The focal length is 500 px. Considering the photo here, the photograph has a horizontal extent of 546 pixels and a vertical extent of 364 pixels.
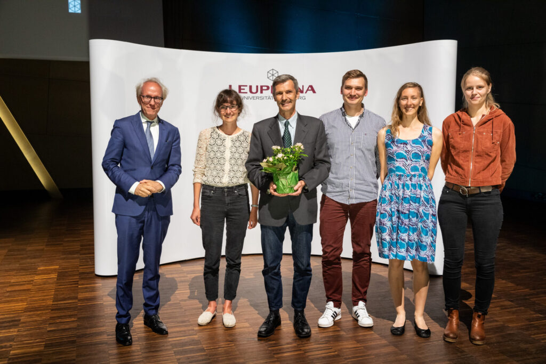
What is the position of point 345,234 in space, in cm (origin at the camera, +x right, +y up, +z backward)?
(80, -58, -558)

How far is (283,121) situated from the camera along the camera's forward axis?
337 centimetres

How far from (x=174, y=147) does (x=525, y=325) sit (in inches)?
110

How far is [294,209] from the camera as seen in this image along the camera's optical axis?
10.9 feet

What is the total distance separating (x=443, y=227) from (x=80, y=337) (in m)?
2.57

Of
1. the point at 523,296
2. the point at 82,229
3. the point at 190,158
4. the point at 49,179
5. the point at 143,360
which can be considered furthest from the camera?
the point at 49,179

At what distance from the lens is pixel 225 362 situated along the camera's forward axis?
306cm

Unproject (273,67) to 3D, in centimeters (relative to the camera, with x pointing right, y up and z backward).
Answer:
(1, 125, -552)

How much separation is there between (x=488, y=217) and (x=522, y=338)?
926 mm

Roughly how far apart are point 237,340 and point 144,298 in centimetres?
72

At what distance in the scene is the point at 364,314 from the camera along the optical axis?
3635mm

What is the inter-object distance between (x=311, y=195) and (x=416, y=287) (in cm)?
97

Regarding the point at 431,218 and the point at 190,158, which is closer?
the point at 431,218

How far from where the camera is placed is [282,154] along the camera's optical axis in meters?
3.10

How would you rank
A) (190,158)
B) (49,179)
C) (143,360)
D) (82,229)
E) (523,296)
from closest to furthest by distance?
(143,360)
(523,296)
(190,158)
(82,229)
(49,179)

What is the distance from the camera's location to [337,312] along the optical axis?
3693 millimetres

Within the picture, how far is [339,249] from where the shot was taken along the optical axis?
11.8 ft

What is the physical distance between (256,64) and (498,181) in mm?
3107

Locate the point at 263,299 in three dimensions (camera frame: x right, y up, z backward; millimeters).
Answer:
(-83, -992, -4262)

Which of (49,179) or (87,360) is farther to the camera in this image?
(49,179)

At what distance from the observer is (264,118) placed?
553 cm

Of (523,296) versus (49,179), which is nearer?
(523,296)

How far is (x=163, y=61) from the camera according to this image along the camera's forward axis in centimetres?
505
